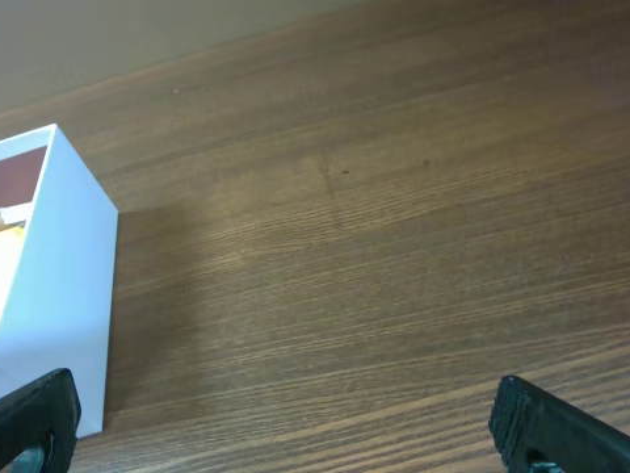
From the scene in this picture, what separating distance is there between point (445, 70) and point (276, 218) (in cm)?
23.6

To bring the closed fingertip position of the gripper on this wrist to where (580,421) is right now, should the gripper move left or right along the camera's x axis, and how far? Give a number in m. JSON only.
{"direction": "right", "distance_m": 0.050}

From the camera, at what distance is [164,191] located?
0.365 meters

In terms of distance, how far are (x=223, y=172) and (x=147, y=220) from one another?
7.6 centimetres

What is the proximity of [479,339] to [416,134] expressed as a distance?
188mm

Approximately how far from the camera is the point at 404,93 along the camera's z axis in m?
0.402

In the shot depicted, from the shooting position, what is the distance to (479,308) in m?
0.246

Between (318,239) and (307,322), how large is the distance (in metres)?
0.065

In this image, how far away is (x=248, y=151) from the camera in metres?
0.383

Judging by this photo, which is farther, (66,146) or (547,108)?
(547,108)

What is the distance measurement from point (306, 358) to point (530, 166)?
0.213 meters

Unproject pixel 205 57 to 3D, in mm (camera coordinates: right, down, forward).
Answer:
(-140, -228, 533)

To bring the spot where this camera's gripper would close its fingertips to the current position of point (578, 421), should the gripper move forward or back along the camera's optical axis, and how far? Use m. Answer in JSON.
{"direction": "back", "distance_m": 0.020}

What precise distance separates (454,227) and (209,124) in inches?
10.44

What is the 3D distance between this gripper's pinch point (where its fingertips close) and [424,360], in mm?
154

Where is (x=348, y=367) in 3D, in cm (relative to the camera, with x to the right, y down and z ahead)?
(1.8, 7.2, 23.5)

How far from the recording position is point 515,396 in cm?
9.0

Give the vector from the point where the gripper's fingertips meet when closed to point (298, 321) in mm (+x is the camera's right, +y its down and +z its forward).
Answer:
(-5, 17, 164)

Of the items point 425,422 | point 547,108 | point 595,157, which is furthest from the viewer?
point 547,108

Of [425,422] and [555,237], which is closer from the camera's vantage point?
[425,422]

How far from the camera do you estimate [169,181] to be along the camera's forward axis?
1.221 ft

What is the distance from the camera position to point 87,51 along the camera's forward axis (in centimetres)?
52.0

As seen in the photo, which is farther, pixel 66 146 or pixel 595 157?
pixel 595 157

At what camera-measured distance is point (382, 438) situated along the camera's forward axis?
208 mm

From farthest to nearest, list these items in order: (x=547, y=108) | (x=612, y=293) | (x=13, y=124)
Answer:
1. (x=13, y=124)
2. (x=547, y=108)
3. (x=612, y=293)

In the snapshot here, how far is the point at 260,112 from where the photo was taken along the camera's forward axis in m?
0.424

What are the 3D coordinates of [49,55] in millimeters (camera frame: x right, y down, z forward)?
(-334, -227, 513)
